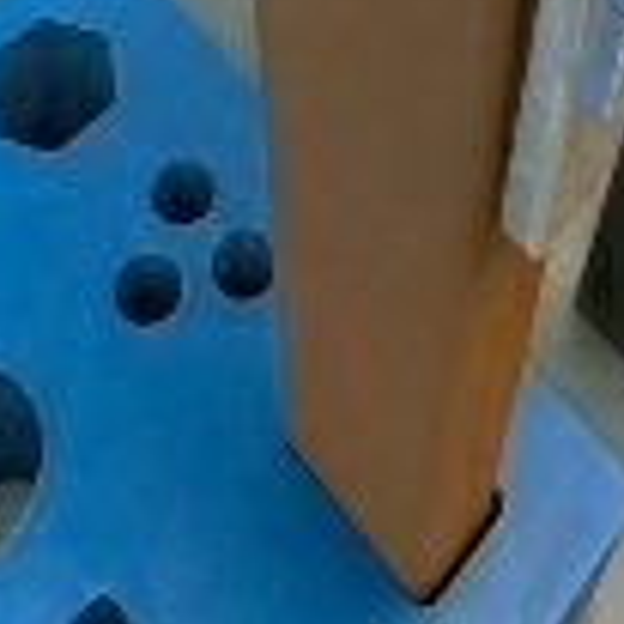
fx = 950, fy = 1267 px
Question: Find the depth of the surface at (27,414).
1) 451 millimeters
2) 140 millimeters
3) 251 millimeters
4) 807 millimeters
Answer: 3

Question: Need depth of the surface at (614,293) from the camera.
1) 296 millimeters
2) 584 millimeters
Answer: 1

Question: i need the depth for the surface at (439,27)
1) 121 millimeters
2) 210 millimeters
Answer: 1

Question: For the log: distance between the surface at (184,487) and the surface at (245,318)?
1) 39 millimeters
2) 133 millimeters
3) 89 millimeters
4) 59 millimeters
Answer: 1

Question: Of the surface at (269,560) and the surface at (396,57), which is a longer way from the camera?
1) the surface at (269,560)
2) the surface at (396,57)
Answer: 1

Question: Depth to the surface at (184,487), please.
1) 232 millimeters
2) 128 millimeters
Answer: 1

